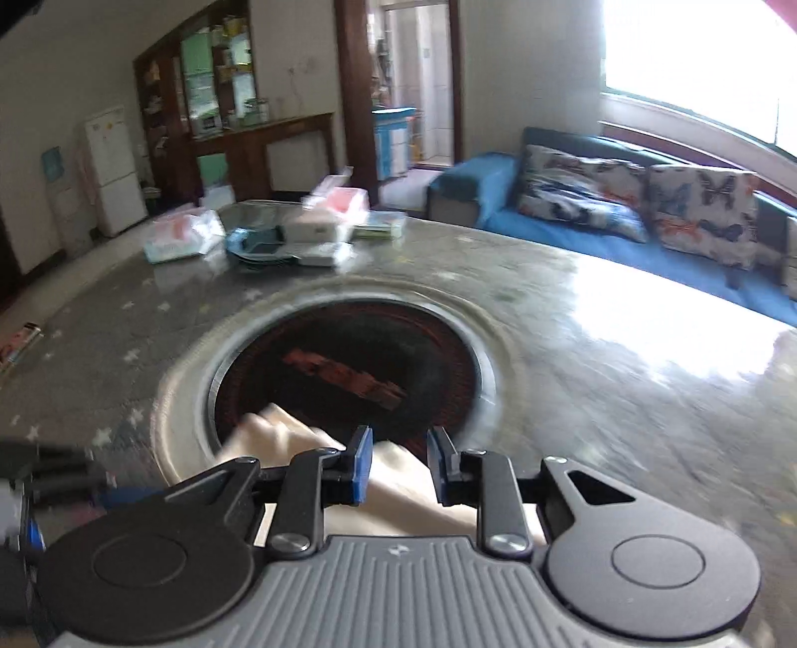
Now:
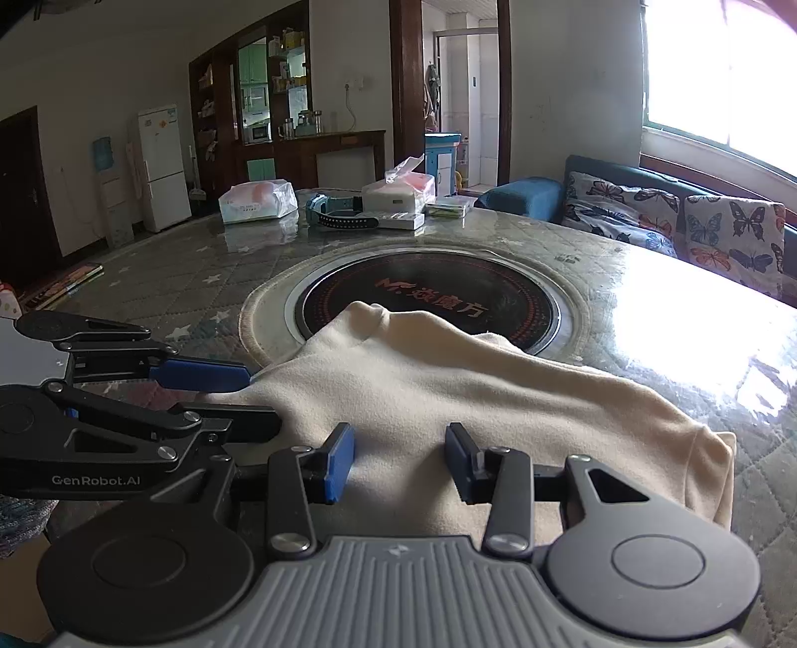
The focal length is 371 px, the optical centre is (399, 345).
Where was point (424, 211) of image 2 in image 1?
[351, 235]
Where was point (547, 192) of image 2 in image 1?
[502, 170]
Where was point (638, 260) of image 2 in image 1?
[592, 277]
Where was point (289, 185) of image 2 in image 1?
[212, 211]
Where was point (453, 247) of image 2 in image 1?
[378, 290]
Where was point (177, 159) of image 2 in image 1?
[127, 160]
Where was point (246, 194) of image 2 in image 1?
[168, 231]
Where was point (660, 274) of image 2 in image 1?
[619, 302]
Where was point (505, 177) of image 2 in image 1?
[460, 153]
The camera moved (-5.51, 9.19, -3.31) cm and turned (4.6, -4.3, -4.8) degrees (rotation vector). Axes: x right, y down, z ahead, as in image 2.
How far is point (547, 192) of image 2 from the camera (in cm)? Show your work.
Same point in image 1: (502, 170)
Lens distortion: too large to triangulate
Depth by eye ≈ 147.6 cm
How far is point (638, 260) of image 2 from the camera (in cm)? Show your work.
Same point in image 1: (592, 277)
Lens distortion: too large to triangulate
Depth by eye ≈ 41.6 cm
